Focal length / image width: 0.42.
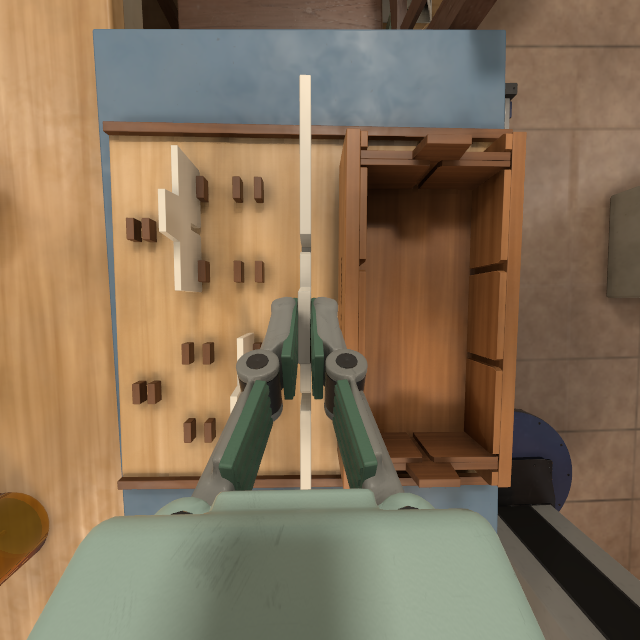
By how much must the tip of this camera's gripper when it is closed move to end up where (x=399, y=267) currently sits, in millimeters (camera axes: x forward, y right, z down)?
(159, 89, -61)

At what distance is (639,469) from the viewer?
1200 mm

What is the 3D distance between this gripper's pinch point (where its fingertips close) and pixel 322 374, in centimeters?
3.1

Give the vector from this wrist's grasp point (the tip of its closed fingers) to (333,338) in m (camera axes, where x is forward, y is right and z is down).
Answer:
(-0.022, 0.013, 0.001)

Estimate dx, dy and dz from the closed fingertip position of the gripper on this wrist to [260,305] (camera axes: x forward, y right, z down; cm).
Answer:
(17.6, -5.7, -2.2)

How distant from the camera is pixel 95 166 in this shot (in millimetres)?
348

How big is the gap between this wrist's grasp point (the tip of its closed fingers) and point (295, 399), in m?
0.20

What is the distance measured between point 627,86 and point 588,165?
326 mm

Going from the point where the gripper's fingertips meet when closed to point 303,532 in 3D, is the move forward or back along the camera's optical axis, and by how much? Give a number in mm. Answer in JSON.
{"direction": "back", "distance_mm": 89}

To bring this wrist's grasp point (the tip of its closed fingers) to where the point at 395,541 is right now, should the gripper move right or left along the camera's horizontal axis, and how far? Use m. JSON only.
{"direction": "right", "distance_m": 0.020}

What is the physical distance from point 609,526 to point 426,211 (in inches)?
68.72

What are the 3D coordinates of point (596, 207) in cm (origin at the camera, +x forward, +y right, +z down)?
(112.9, 108.6, -44.2)

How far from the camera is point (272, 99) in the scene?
310 millimetres

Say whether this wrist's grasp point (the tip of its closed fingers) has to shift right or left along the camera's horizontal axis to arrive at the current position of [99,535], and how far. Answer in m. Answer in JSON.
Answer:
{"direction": "left", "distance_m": 0.029}

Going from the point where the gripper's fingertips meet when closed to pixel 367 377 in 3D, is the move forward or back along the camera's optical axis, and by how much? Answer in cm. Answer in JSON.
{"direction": "forward", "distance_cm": 16.5}

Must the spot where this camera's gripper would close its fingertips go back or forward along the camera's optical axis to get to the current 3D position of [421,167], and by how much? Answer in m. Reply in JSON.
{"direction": "forward", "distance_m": 0.108}

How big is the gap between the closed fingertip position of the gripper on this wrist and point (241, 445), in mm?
67

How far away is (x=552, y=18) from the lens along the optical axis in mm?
1081

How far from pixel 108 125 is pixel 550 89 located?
152.1 centimetres

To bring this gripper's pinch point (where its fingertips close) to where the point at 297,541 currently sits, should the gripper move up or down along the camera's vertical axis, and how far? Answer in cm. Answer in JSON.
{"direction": "down", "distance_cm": 2.9}
